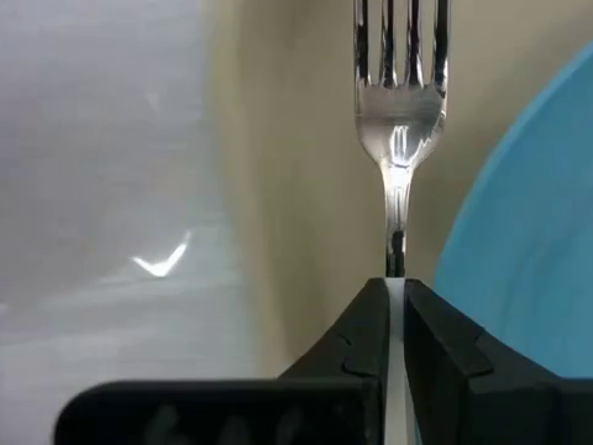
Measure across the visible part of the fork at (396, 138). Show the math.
True size ≈ 2.2 cm
Opposite edges: (360, 138), (439, 138)
Apparent size = 439 − 360 = 79 px
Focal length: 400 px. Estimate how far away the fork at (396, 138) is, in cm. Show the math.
Distance = focal length × true size ÷ apparent size = 400 × 2.2 ÷ 79 = 11.1 cm
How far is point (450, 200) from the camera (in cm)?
16.2
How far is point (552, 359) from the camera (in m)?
0.17
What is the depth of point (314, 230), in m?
0.17
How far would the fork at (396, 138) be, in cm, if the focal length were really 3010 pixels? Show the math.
Distance = focal length × true size ÷ apparent size = 3010 × 2.2 ÷ 79 = 83.8 cm
